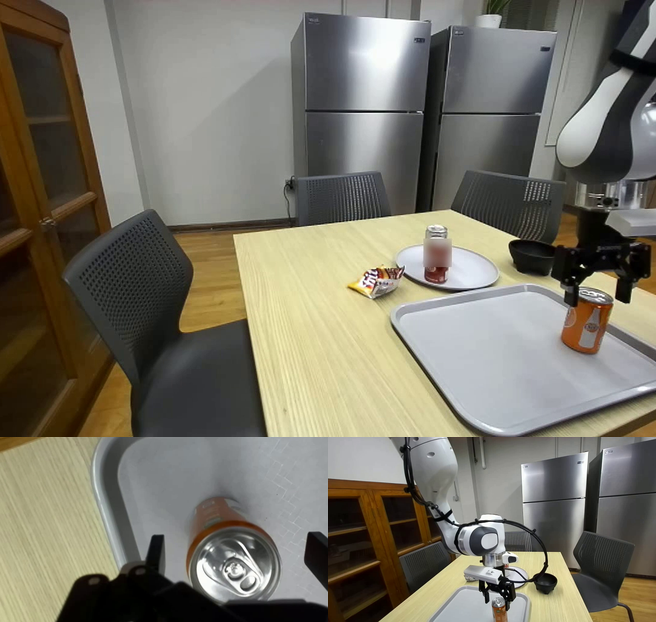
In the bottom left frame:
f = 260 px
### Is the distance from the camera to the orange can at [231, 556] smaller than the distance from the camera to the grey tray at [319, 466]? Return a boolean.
True

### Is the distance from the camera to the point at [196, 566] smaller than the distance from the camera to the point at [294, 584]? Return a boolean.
True

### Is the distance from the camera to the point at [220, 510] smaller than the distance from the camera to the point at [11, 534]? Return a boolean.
True

